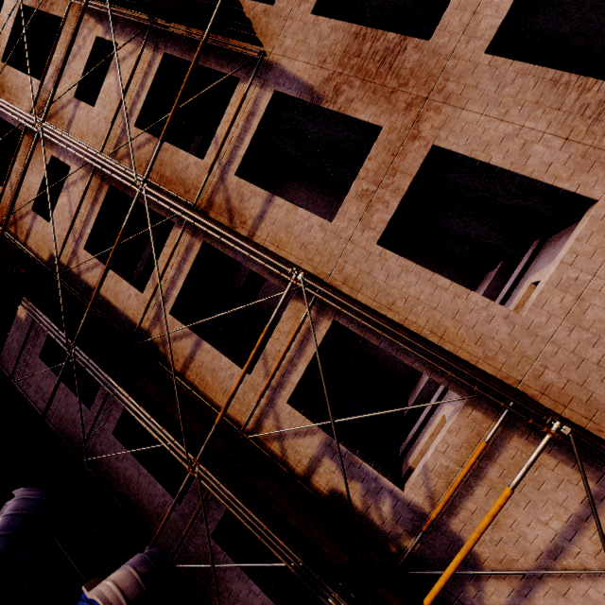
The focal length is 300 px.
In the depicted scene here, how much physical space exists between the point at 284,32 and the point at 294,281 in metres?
6.49

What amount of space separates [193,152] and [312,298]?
337 inches

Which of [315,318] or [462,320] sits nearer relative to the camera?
[462,320]

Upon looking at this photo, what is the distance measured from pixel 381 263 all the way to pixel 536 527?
5.31 m

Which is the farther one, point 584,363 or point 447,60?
point 447,60

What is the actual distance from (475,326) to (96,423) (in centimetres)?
1036

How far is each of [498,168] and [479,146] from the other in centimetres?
54

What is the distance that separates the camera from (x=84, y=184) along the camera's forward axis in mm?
9516

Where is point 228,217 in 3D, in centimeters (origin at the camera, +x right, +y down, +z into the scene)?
(-186, -212, 758)

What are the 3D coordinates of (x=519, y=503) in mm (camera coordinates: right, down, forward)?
(3765, 3486, 5250)

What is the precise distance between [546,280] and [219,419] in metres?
6.21

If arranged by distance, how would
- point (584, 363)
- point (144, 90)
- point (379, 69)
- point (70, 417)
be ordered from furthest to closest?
point (70, 417) > point (144, 90) > point (379, 69) > point (584, 363)

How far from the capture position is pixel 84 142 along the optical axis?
377 inches

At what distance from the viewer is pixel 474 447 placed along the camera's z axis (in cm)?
552

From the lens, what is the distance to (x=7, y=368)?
10.6 m

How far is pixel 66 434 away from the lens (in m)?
9.39

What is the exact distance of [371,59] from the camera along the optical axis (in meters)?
6.45

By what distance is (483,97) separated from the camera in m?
5.67

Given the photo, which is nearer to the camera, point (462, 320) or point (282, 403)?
point (462, 320)

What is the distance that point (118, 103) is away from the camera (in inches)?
344

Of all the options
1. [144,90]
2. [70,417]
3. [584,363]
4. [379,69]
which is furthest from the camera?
[70,417]

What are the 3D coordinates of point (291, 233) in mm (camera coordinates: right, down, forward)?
(-250, -1597, 6953)

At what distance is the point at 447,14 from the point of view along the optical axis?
5.95 meters
